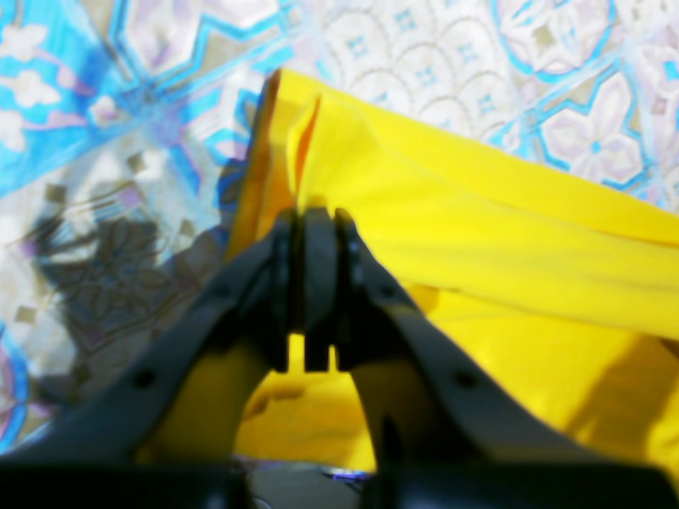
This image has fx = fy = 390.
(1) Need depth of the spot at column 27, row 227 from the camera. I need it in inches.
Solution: 5.5
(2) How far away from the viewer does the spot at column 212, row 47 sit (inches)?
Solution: 6.1
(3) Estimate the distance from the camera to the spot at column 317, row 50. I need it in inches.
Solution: 6.7
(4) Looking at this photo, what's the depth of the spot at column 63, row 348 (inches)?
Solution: 5.8
